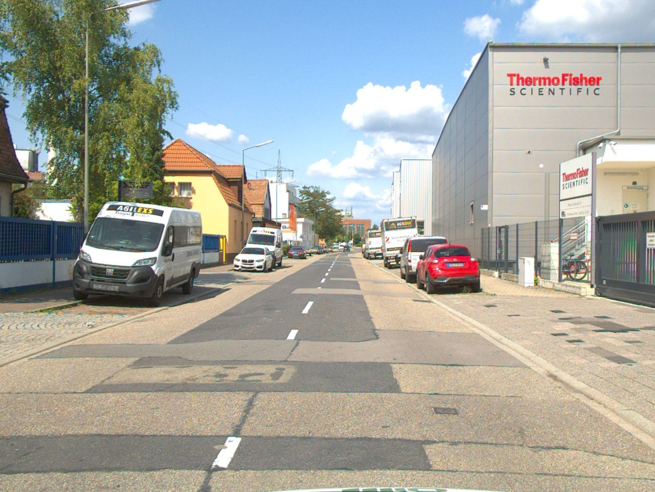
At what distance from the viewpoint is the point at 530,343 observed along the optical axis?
10.3m

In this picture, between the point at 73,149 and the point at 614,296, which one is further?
the point at 73,149

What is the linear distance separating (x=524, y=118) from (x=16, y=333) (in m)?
26.0

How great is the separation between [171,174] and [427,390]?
1675 inches

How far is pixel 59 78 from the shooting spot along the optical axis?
74.5 ft

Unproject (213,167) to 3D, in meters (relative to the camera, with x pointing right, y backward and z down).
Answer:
(-8.57, -50.01, -5.63)

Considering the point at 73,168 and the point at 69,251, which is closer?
the point at 69,251

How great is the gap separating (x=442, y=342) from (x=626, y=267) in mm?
8358

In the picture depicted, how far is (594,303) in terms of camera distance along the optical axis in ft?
52.3

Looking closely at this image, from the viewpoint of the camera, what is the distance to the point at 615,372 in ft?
25.6

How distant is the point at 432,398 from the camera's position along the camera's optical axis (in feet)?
21.4

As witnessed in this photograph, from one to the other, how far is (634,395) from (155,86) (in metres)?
19.8

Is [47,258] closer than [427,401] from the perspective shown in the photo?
No

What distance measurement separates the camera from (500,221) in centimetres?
3154

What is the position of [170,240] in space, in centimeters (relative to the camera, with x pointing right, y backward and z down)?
(-409, -1747, -14)

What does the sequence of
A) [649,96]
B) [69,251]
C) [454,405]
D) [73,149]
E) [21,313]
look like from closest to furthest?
[454,405], [21,313], [69,251], [73,149], [649,96]

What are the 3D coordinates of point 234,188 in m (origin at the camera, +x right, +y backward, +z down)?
(-7.29, -52.25, -4.30)

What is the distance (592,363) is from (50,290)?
50.5 feet

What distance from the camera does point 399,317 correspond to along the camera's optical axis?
1408 cm

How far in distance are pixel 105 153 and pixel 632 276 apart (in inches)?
644

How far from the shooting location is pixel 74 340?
35.5ft

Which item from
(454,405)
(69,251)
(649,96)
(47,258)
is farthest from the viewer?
(649,96)

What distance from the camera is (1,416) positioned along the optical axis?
593cm
